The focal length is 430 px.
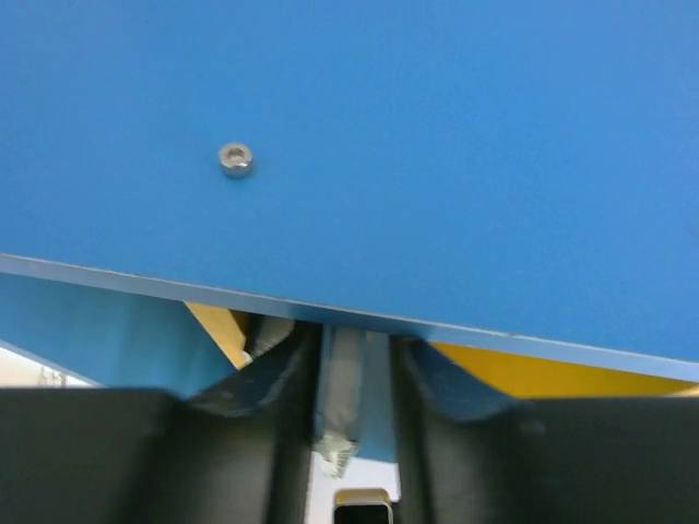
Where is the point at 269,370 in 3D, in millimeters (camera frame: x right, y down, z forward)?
(-19, 23, 93)

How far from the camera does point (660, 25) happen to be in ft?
0.437

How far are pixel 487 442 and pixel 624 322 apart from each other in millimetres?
79

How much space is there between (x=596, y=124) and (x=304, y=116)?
0.081m

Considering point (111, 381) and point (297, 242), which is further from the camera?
point (111, 381)

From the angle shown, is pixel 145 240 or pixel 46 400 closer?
pixel 46 400

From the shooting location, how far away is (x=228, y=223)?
10.6 cm

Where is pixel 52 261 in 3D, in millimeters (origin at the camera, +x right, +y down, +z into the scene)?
(-71, -1, 100)

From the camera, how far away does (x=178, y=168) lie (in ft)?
0.361

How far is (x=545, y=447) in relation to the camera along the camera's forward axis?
3.2cm

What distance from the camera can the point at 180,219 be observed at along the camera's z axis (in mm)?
105

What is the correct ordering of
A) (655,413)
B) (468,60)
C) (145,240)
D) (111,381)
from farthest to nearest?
1. (111,381)
2. (468,60)
3. (145,240)
4. (655,413)

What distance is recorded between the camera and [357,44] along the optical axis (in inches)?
4.93

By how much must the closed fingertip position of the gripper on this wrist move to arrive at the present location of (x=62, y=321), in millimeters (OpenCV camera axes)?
(-161, 14, 86)

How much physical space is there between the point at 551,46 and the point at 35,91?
0.487 feet

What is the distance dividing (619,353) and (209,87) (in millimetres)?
125

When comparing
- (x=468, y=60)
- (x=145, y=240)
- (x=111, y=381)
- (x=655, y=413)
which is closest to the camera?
(x=655, y=413)

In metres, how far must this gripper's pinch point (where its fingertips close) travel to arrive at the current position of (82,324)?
0.193

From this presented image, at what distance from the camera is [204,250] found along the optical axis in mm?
103

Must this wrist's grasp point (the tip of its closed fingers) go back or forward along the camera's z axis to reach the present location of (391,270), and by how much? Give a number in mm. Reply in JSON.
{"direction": "back", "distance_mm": 48}

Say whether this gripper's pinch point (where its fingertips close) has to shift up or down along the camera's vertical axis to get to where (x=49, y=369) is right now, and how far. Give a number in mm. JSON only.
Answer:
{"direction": "down", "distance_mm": 43}

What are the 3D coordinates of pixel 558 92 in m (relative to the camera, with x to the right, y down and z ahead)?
(0.058, -0.049, 0.122)

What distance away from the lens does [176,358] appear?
39.9 cm

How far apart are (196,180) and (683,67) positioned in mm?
147

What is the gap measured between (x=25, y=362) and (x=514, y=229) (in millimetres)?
257

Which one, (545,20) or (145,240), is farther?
(545,20)

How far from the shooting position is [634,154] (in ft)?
0.380
